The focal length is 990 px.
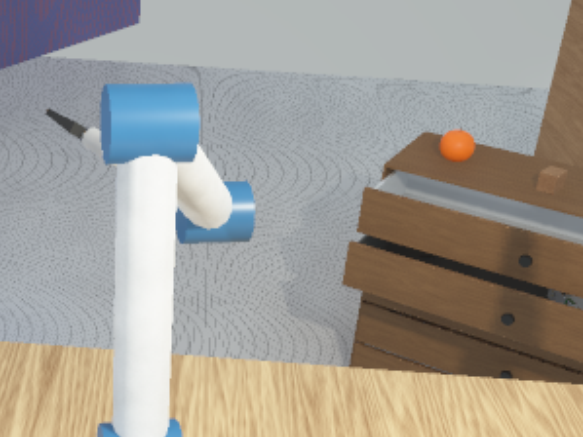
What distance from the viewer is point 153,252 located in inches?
32.07

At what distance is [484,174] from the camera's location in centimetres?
243.3

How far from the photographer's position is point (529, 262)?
2167mm

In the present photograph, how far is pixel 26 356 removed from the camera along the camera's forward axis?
4.220 feet
